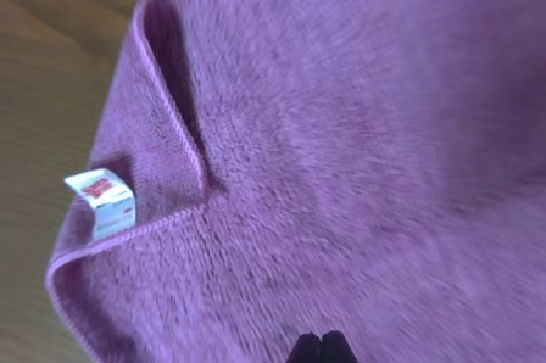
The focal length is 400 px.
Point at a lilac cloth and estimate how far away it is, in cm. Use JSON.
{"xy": [412, 166], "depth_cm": 16.6}
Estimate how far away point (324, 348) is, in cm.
8.2
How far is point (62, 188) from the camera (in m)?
0.195
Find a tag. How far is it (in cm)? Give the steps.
Location: (101, 188)
Opposite edges: (91, 171), (120, 231)
Size in the image = sqrt((120 - 91)**2 + (231 - 171)**2) = 67 px
Physical size ~ 3.1 cm
Distance from the camera = focal length * physical size / size in the image = 400 * 3.1 / 67 = 18.5 cm
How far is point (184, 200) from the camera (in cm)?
18.5
